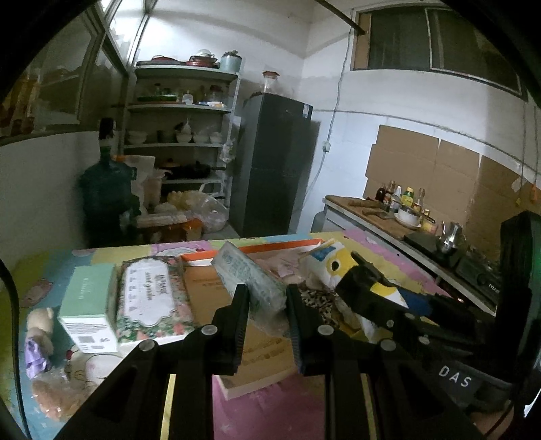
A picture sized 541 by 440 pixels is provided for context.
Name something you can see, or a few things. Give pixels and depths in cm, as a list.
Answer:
- orange-rimmed tray (287, 244): 40.5 cm
- pale green tissue pack (248, 279): 11.9 cm

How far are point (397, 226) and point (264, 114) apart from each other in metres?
1.385

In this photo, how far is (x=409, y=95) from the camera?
3.387 feet

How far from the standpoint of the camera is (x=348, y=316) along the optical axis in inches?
10.37

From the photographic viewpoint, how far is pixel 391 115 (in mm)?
1221

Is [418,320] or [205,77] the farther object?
[205,77]

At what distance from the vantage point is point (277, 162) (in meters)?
1.887

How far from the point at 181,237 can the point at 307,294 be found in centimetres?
79.9

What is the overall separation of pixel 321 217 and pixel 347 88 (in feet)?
4.315

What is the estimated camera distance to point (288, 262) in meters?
0.314

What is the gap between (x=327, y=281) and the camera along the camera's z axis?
0.168 metres

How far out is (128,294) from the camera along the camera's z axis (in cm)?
17.7

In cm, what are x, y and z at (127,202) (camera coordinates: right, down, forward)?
(-62.5, -14.9, 76.1)

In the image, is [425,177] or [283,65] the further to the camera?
[283,65]

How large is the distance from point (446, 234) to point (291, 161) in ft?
5.028

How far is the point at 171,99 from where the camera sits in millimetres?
1332

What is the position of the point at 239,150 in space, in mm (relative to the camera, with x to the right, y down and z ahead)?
(-294, -877, 1983)

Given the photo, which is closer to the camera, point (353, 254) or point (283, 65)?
point (353, 254)
